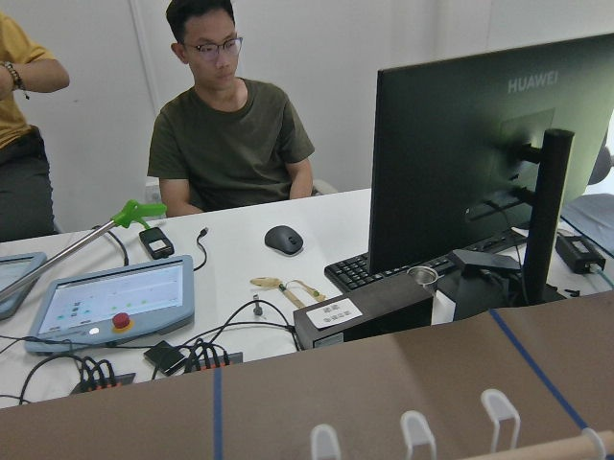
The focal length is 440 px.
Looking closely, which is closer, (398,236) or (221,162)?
(398,236)

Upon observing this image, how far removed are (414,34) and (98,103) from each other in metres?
1.54

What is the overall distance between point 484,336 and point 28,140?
1.50m

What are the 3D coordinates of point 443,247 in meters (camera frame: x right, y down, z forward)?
(0.225, 0.032, 0.737)

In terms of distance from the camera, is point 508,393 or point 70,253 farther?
point 70,253

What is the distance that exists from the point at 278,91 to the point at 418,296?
35.81 inches

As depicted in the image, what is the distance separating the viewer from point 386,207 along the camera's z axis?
0.64 meters

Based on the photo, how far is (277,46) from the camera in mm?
2229

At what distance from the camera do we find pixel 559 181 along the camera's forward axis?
0.65 meters

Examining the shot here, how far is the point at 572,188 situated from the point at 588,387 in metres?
0.46

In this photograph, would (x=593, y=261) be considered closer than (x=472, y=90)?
No

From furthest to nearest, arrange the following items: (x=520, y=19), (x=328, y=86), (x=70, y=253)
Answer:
(x=328, y=86)
(x=520, y=19)
(x=70, y=253)

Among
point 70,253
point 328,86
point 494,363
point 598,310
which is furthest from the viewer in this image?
point 328,86

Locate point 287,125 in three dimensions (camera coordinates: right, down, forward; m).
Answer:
(-0.067, -0.334, 1.431)

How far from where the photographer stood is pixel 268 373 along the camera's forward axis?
58.2cm

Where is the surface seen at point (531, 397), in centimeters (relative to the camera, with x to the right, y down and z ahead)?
(26.4, 19.9, 52.1)

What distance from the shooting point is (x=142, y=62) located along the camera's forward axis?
2126 millimetres

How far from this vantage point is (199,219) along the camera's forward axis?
1197 mm

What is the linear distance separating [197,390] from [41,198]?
3.471 feet

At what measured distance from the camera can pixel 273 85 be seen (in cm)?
141.9

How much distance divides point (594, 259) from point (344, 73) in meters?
1.79

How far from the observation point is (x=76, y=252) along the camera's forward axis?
0.98 m

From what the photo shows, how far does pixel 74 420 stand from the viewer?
0.54 meters
